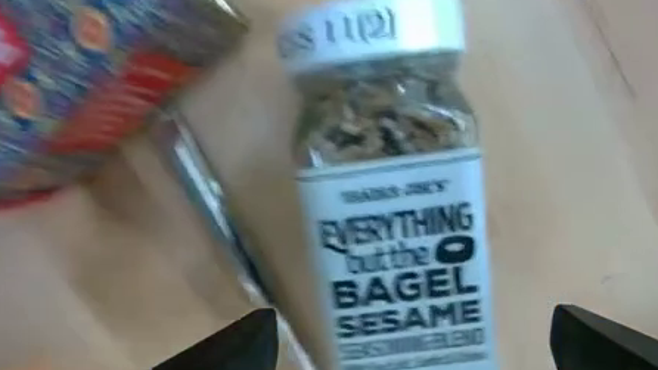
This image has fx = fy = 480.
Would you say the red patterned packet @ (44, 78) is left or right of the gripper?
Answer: left
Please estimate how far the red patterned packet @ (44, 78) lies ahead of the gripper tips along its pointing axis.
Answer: 1.1 cm
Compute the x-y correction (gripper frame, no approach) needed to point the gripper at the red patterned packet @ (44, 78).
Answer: left by 8.1 cm; up by 5.5 cm
